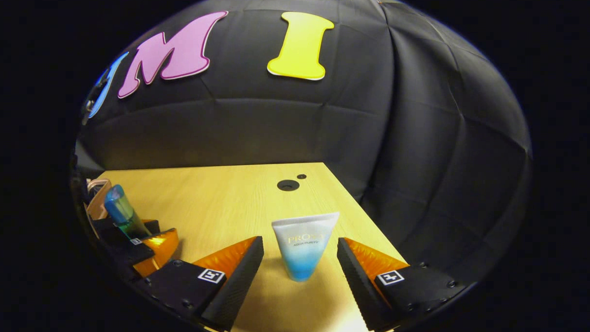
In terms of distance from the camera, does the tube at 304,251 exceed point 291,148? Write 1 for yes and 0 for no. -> 0
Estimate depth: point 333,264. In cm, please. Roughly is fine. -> 17 centimetres
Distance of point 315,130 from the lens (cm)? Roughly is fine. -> 46 centimetres
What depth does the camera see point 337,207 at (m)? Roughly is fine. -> 0.31 metres
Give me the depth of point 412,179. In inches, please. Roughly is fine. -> 17 inches
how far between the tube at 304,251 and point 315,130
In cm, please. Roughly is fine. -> 41 centimetres
